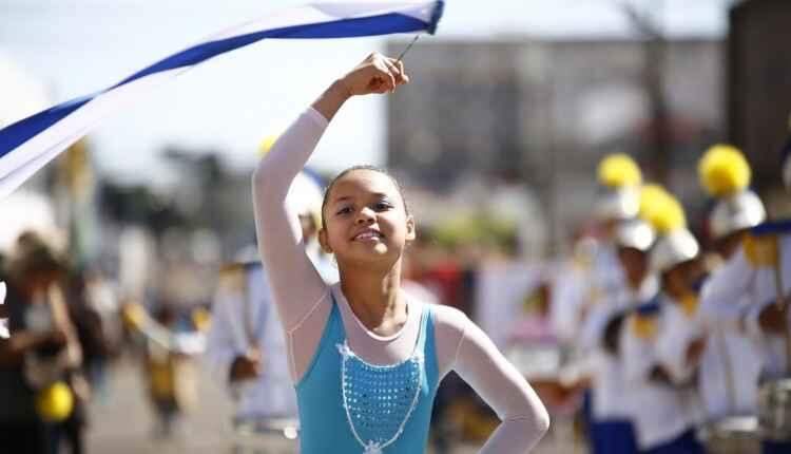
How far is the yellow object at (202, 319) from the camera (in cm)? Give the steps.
Edge pixels: (201, 306), (201, 332)
Real size ~ 18.5 cm
Apparent size = 332 - 306 = 26 px
Focal length ~ 1930 px
Depth = focal length * real size / apparent size = 1930 * 18.5 / 26 = 1373.3 cm
